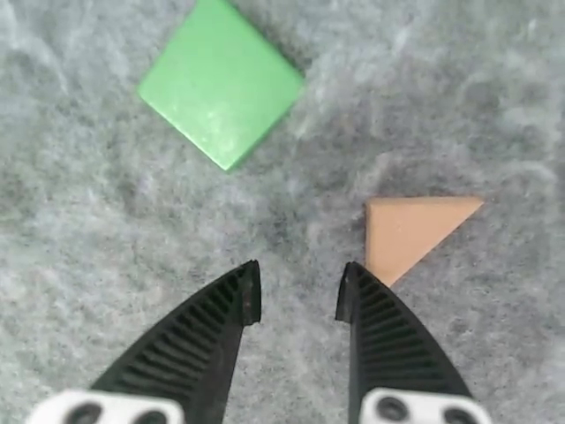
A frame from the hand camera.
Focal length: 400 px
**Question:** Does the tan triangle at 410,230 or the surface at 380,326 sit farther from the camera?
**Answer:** the tan triangle at 410,230

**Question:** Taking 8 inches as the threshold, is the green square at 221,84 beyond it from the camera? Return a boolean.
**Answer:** false

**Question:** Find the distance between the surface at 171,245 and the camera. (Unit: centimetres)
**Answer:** 13.5 centimetres

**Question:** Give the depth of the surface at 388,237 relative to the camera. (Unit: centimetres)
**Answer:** 12.6 centimetres

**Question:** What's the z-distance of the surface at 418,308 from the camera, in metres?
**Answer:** 0.143 metres

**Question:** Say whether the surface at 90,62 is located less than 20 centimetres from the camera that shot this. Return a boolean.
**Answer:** true

